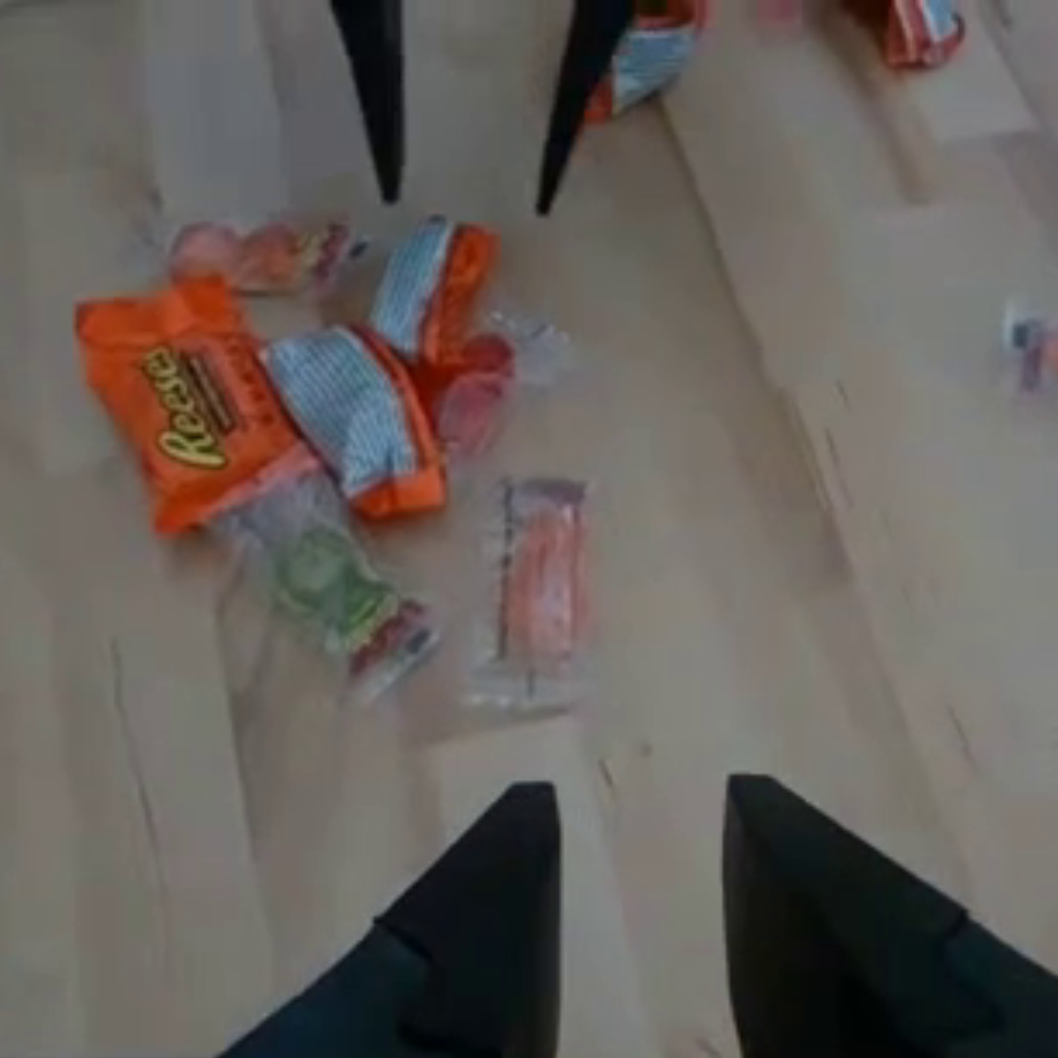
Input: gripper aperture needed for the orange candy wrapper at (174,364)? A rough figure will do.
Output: approximately 0.05 metres
